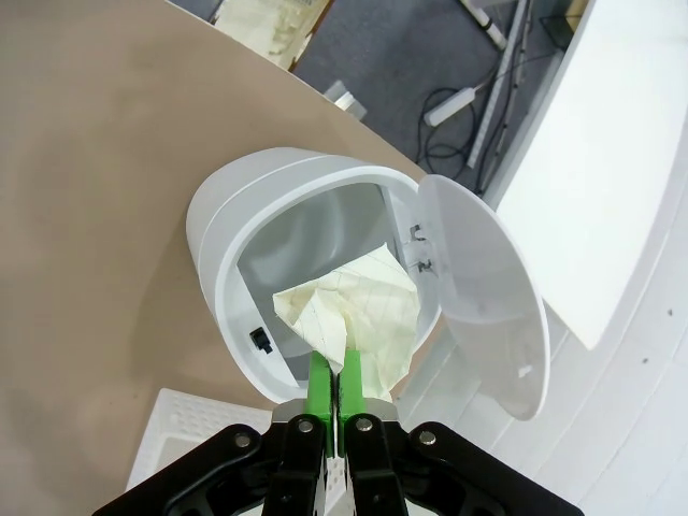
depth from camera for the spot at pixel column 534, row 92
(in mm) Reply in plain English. The camera is separated from the spot at pixel column 534, row 92 by 1610 mm.
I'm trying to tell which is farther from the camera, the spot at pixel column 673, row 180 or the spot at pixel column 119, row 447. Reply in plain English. Given the spot at pixel column 673, row 180 and the spot at pixel column 119, row 447, the farther one from the lens is the spot at pixel column 673, row 180.
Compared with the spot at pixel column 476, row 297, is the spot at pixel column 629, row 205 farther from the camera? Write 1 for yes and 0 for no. 1
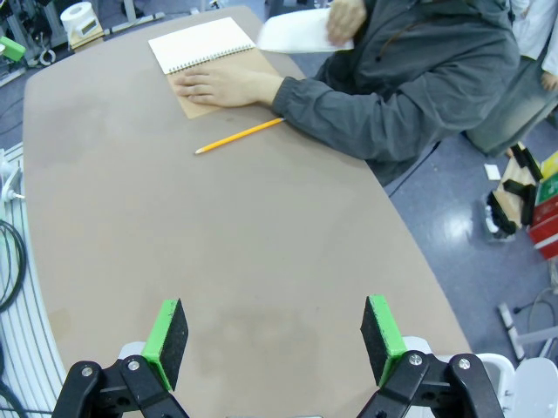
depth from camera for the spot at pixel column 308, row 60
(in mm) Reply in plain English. The camera is separated from the spot at pixel column 308, row 60 by 1819 mm.
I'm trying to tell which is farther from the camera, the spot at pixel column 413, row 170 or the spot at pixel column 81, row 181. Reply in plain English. Given the spot at pixel column 413, row 170 and the spot at pixel column 81, row 181, the farther one from the lens is the spot at pixel column 413, row 170.
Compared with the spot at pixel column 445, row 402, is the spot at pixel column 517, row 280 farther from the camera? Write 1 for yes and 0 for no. 1
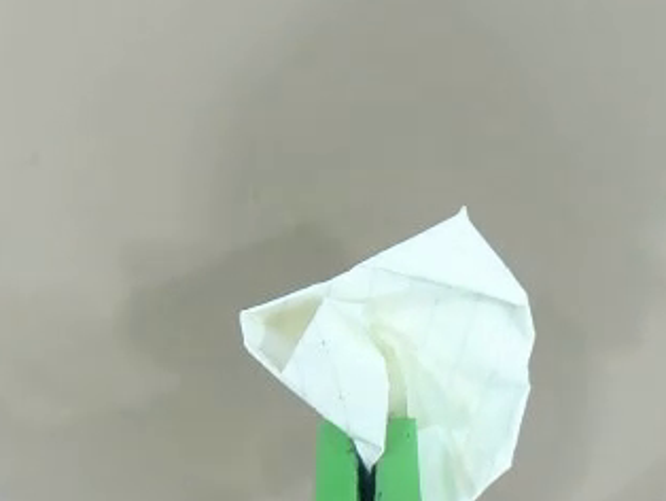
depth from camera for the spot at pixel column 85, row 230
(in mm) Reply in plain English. The camera is separated from the spot at pixel column 85, row 230 by 187 mm.
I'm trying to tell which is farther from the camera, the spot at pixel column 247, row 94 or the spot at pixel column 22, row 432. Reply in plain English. Given the spot at pixel column 247, row 94 and the spot at pixel column 22, row 432, the farther one from the lens is the spot at pixel column 22, row 432.
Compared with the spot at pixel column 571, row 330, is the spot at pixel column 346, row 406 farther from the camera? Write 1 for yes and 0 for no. 0
